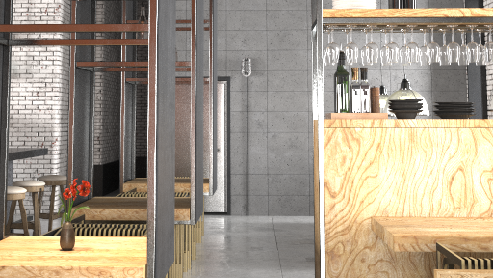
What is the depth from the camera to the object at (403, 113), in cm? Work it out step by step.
Edge pixels: (390, 111), (421, 111)
Physical size across the line of sight: about 23.0 cm
Apparent size = 421 - 390 = 31 px
Focal length: about 850 px
Distance from the camera = focal length * physical size / apparent size = 850 * 23.0 / 31 = 630.6 cm
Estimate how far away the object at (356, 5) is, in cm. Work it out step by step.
Edge pixels: (332, 4), (376, 4)
Physical size across the line of sight: about 33.6 cm
Apparent size = 376 - 332 = 44 px
Distance from the camera = focal length * physical size / apparent size = 850 * 33.6 / 44 = 649.1 cm
